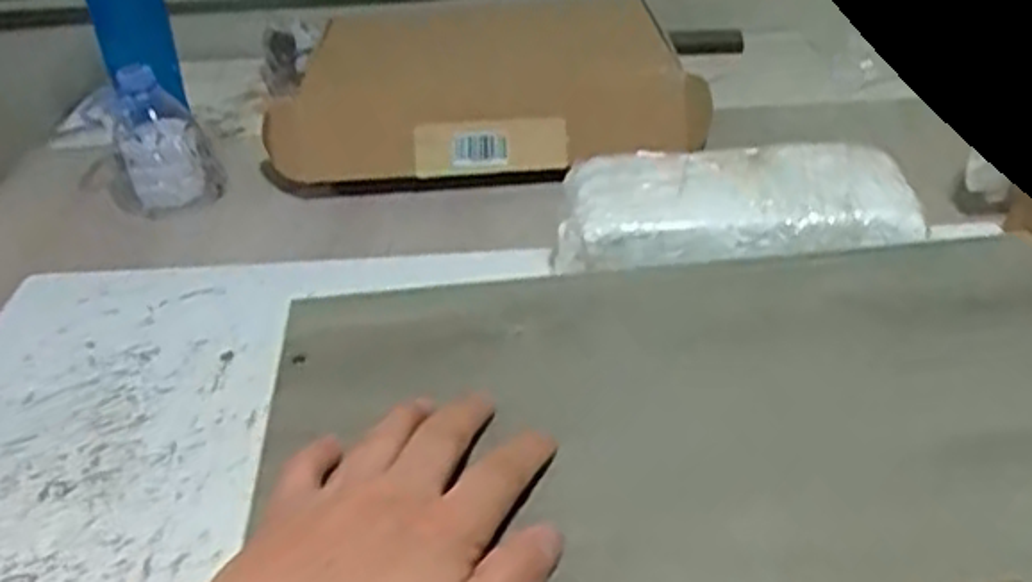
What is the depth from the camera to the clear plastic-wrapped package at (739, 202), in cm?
71.0
